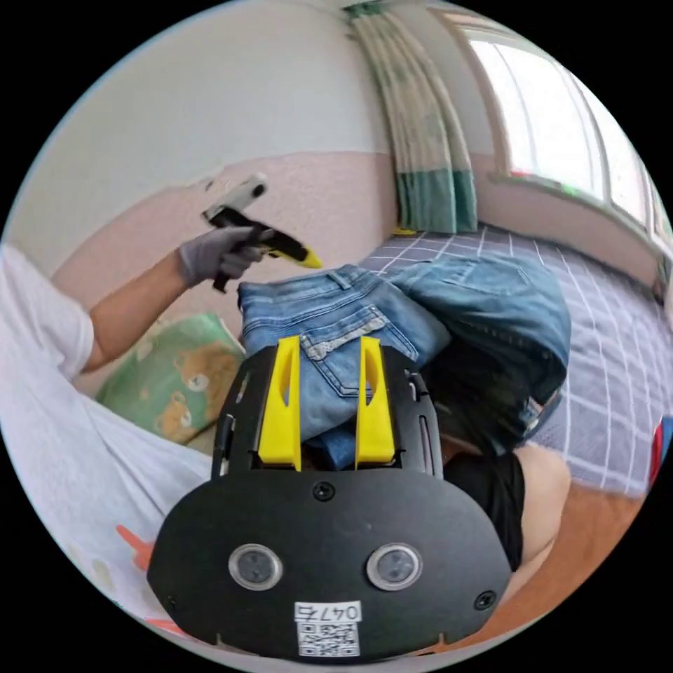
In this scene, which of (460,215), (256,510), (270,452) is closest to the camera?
(256,510)

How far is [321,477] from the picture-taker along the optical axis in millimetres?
48

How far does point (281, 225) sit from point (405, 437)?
28.69 inches

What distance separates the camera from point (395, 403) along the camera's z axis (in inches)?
3.00

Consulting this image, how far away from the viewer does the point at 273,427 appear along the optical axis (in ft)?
0.220

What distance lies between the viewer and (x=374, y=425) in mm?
69

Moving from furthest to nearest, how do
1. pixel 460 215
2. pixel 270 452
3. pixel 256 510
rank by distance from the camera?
pixel 460 215, pixel 270 452, pixel 256 510

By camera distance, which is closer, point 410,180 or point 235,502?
point 235,502

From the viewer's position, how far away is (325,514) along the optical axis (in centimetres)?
3.9

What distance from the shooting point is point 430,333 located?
0.296m

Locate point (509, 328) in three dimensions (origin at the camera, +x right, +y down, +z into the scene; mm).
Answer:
(253, -19, 226)

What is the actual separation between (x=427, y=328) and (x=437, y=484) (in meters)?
0.288

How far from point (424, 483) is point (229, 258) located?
0.314 metres

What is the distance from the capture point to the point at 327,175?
0.642 m

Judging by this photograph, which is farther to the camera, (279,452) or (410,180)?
(410,180)

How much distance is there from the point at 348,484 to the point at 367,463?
16mm

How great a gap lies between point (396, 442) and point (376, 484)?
2.0 centimetres

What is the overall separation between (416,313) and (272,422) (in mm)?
308

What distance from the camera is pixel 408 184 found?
96.0 cm

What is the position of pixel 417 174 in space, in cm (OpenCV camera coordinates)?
(47.1, -99.9, 87.1)

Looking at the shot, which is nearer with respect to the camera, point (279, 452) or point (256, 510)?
point (256, 510)

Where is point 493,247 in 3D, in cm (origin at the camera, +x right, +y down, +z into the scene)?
(87.6, -53.2, 83.5)

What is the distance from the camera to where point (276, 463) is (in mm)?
58
